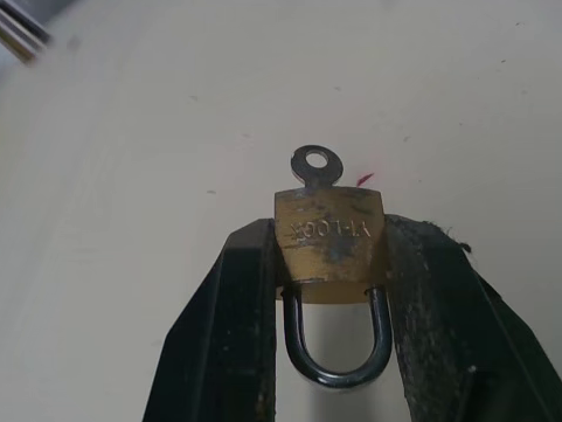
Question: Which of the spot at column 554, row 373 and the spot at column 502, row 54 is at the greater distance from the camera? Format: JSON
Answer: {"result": "spot at column 502, row 54"}

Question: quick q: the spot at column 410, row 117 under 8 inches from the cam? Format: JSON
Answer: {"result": true}

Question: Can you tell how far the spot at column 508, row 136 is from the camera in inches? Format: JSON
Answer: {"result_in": 4.7}

